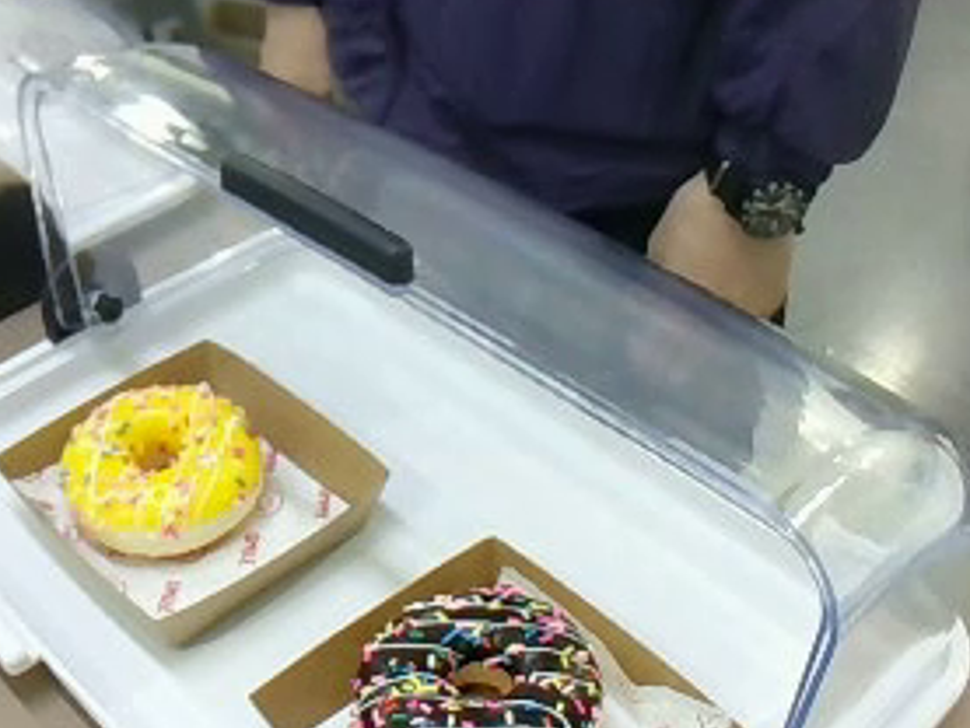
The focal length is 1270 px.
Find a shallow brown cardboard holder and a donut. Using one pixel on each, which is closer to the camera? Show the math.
Shallow brown cardboard holder: at (278, 418), depth ≈ 60.5 cm
Donut: at (481, 684), depth ≈ 45.9 cm
Compare the depths: 45.9 < 60.5
Closer: donut
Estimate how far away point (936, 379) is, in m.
1.965
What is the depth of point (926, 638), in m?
0.416
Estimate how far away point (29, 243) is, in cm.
70.8
